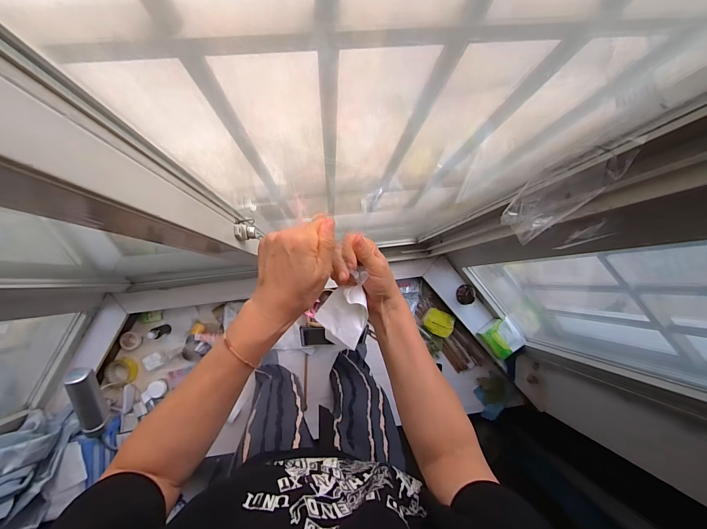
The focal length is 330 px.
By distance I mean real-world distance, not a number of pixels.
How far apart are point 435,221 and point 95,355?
1.369m

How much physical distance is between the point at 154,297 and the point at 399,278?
3.174 feet

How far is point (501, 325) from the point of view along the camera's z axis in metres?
1.263

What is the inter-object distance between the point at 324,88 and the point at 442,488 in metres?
0.467

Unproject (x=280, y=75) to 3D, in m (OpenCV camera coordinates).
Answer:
(-0.219, -0.567, 0.978)

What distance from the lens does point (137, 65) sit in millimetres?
733

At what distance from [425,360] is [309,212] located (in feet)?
3.336

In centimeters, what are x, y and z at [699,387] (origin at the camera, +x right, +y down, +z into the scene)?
(82.3, 29.3, 77.5)

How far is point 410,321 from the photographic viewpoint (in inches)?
16.69

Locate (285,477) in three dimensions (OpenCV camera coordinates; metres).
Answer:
(-0.074, 0.233, 0.356)

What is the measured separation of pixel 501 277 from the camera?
1.307 m

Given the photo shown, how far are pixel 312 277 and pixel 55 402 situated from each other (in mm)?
1412

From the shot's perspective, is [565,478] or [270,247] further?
[565,478]

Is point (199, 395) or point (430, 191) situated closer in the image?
point (199, 395)

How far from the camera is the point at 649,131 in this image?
354 millimetres

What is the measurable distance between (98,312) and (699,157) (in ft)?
5.252

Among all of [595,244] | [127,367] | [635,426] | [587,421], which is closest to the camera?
[595,244]

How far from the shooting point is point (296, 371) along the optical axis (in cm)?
135.3

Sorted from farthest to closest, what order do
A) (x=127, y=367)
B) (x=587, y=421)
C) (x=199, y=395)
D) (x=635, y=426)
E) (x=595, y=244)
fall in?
1. (x=127, y=367)
2. (x=587, y=421)
3. (x=635, y=426)
4. (x=595, y=244)
5. (x=199, y=395)

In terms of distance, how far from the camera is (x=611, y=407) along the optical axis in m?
1.012

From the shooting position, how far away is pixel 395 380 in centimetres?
41.3

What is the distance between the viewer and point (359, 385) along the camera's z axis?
40.66 inches

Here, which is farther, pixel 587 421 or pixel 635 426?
pixel 587 421
